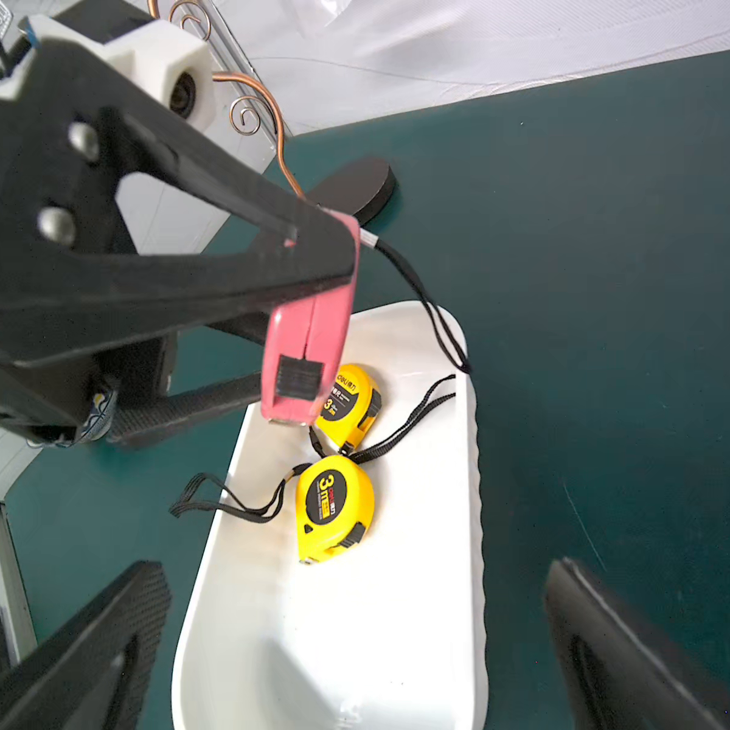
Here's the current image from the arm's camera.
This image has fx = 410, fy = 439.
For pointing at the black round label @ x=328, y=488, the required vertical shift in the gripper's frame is down.
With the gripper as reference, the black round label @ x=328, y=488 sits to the left.
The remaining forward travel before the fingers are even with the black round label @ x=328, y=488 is 0.156 metres.
